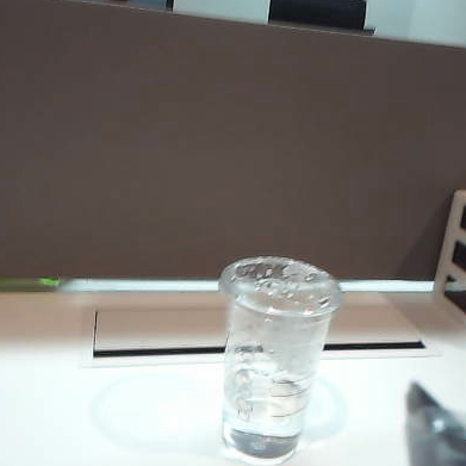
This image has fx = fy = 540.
The left/right gap between the gripper fingers and the cup at (277,361) measures 0.031 metres right.
The cup at (277,361) lies at roughly 0.401 metres from the camera.
